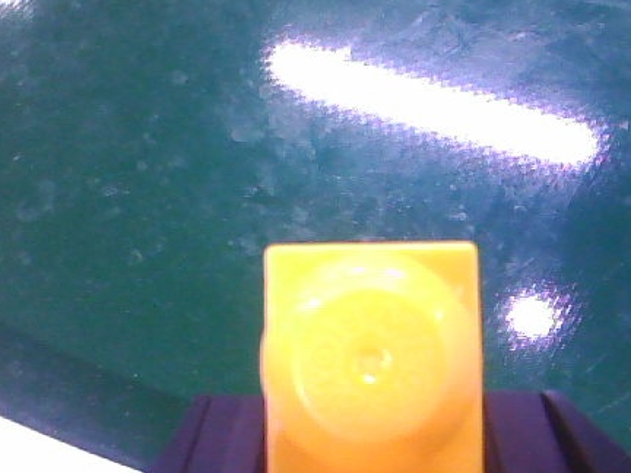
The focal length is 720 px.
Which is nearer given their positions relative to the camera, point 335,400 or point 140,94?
point 335,400

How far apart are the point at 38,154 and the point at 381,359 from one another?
281 millimetres

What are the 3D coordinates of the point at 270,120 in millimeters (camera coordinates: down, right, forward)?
(-53, -20, 337)

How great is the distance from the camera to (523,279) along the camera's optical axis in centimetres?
29.8

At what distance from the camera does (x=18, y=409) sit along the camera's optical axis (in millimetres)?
285

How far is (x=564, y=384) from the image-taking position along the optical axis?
0.917 feet

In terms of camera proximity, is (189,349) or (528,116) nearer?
(189,349)

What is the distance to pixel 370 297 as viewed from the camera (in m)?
0.093

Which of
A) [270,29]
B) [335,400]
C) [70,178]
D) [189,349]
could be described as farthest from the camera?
[270,29]

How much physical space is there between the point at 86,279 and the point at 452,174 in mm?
161

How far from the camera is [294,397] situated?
0.093m

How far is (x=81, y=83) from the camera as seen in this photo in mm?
350

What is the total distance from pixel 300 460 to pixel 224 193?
0.233 metres

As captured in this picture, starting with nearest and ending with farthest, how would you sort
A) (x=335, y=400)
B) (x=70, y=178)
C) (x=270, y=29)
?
(x=335, y=400)
(x=70, y=178)
(x=270, y=29)

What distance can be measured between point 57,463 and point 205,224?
0.116 meters

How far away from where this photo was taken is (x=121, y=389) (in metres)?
0.287

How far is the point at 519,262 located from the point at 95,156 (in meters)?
0.191

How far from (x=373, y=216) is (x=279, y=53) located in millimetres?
98

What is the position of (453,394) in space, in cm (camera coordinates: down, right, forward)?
(2.0, 1.8, 9.1)

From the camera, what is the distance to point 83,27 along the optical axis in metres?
0.366

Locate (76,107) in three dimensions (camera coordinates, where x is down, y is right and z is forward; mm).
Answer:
(-59, -108, 345)

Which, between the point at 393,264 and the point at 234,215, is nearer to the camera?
the point at 393,264

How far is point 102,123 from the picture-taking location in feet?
1.116
